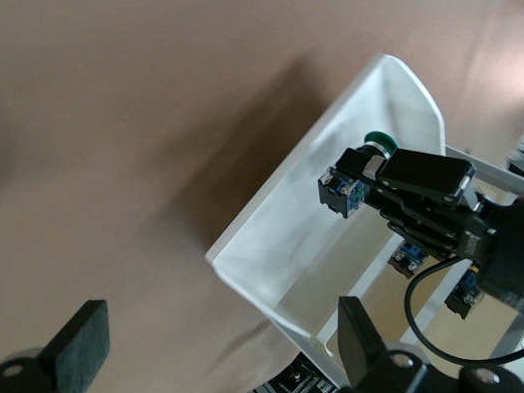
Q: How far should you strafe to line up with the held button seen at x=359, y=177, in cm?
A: 11.2 to the right
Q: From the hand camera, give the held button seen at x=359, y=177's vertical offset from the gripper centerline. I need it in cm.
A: 2.8 up
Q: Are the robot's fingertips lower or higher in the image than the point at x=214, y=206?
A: lower
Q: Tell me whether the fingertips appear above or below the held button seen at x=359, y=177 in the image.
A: below
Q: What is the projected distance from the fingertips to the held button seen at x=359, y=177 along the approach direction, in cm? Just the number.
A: 19.9
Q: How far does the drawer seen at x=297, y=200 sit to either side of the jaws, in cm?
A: 6.0 to the right
